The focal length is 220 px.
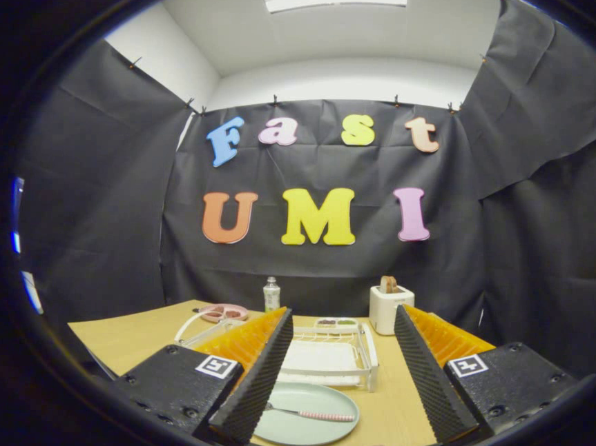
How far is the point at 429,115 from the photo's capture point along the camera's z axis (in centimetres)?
108.7

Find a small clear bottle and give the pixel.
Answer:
[271, 294]

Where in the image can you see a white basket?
(206, 327)

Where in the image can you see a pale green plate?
(312, 431)

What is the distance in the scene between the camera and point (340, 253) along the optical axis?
100.3cm

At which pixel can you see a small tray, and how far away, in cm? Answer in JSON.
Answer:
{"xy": [336, 323], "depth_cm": 73.2}

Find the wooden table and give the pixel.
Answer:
(132,338)

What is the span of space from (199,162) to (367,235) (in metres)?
1.074

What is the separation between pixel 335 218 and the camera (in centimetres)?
104.2

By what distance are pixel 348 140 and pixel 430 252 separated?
818 millimetres

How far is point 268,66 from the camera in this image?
162.6 centimetres

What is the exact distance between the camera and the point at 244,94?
1527 mm

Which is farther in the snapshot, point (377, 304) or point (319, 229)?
point (319, 229)

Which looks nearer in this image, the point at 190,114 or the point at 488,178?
the point at 488,178

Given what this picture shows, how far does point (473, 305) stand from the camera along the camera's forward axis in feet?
2.685

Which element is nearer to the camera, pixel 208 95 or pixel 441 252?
pixel 441 252

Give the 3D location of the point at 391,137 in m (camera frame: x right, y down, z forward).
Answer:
(0.513, -0.570, 1.102)

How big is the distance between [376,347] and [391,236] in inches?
24.80

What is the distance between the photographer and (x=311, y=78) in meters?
1.454

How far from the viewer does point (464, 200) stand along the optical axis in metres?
0.930

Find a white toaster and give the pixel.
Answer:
[391, 306]

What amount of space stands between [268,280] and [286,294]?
0.261m

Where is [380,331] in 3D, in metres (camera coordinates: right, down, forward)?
(0.245, 0.402, 0.595)
